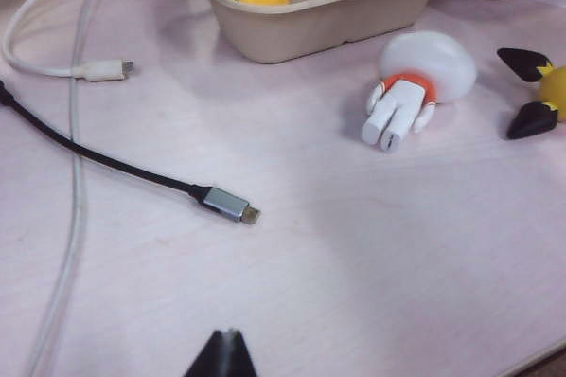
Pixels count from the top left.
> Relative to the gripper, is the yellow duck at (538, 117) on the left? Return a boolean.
false
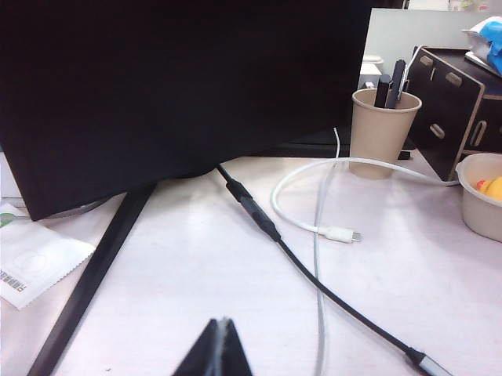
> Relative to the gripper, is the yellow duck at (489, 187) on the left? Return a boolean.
false
